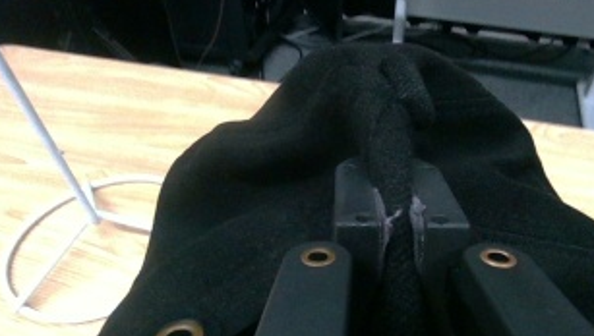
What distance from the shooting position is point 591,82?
1431mm

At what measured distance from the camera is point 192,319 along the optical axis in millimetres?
63

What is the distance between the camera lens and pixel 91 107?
19.26 inches

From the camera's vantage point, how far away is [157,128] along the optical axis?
44.9 cm

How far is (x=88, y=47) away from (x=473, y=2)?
134.4cm

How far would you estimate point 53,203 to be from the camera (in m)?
0.368

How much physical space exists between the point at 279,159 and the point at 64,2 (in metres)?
1.542

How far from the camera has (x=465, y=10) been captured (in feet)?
4.777

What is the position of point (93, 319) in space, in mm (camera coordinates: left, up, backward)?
(127, -96, -279)

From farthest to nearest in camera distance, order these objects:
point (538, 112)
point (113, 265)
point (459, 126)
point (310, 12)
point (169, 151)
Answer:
1. point (310, 12)
2. point (538, 112)
3. point (169, 151)
4. point (113, 265)
5. point (459, 126)

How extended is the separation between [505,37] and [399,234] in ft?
6.845

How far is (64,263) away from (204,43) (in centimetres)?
145.8

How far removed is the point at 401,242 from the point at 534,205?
0.145 ft

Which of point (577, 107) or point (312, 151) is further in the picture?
point (577, 107)

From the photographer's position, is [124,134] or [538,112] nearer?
[124,134]

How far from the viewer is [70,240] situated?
0.335m

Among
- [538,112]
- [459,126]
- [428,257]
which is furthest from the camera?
[538,112]

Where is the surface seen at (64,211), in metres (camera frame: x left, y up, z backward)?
(0.186, -0.036, -0.361)

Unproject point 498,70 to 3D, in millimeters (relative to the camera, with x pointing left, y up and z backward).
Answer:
(-838, 407, -1672)

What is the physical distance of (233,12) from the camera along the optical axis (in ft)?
5.022

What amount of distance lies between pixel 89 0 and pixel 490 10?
4.479 ft

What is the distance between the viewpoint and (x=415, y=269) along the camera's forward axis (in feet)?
0.257
